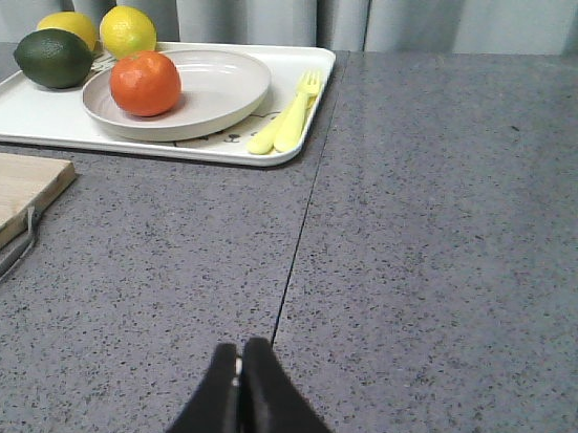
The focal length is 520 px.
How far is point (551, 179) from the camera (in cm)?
41.8
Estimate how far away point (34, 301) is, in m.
0.35
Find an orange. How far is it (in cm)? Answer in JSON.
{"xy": [145, 83], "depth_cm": 50.2}
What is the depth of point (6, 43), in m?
0.78
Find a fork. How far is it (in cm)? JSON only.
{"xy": [287, 138], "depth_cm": 47.3}
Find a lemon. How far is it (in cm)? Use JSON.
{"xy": [127, 28], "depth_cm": 62.2}
